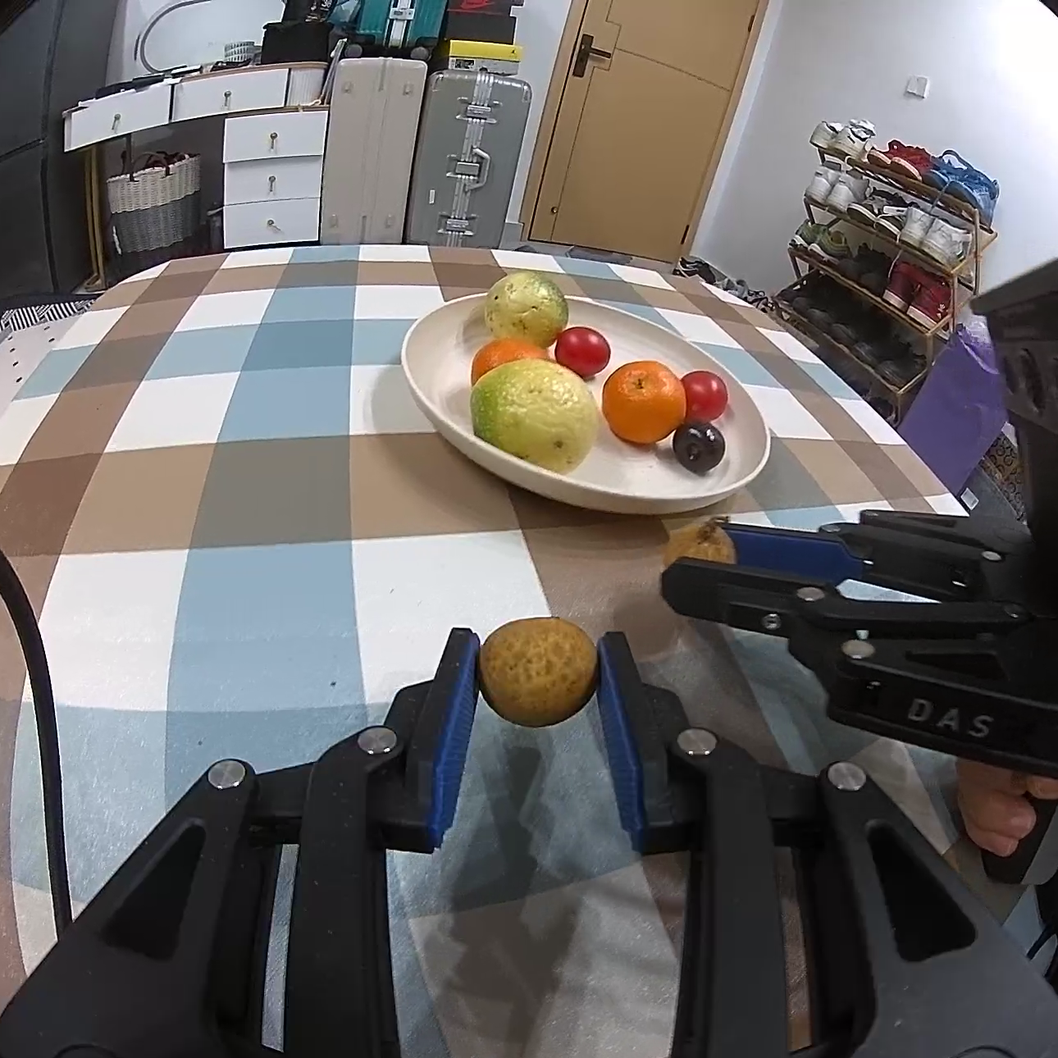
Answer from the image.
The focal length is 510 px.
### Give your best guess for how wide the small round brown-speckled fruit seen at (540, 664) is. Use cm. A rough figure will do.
3cm

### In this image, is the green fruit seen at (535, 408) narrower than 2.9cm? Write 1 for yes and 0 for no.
0

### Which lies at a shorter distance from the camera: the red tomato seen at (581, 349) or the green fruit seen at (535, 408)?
the green fruit

